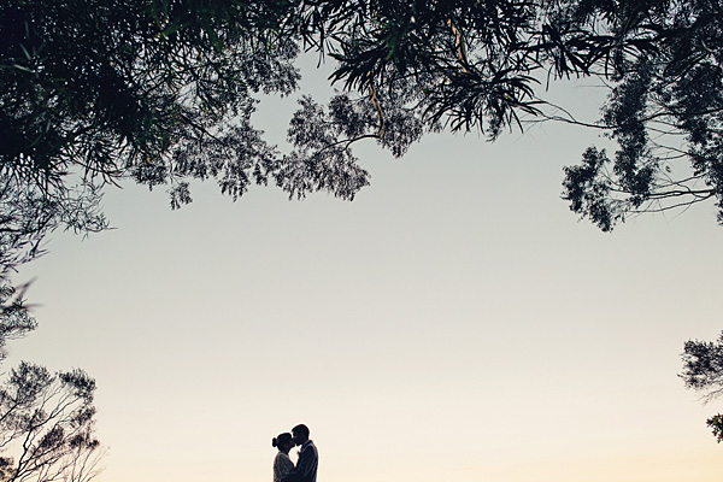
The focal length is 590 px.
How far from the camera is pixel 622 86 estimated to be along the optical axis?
1462 cm

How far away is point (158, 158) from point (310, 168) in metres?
3.61

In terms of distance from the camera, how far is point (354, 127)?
46.6 feet

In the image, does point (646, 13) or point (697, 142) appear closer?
point (646, 13)

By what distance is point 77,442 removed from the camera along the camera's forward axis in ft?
65.5

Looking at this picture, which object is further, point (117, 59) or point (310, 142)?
point (310, 142)

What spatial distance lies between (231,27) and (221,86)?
12.5 feet

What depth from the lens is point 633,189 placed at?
48.3ft

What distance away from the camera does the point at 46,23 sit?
7.97 m

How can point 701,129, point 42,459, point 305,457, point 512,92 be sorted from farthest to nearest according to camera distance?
1. point 42,459
2. point 701,129
3. point 512,92
4. point 305,457

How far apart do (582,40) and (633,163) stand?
713 centimetres

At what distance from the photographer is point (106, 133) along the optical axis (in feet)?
34.2

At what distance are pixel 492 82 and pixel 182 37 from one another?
4.84 metres

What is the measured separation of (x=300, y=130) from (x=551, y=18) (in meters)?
6.43

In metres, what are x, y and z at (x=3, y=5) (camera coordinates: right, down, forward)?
(-4.61, -3.03, 7.58)

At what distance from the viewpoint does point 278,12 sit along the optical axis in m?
8.88

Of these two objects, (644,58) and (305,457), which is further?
(644,58)

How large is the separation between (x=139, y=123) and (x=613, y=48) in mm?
7327

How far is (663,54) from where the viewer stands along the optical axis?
12867mm

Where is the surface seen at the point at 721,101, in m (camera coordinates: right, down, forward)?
(7.98, -3.09, 13.09)

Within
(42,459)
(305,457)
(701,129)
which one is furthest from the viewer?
(42,459)

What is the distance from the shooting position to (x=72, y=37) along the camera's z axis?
8.20m

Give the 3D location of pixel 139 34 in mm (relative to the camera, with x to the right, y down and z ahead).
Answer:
(-3362, -3125, 8922)
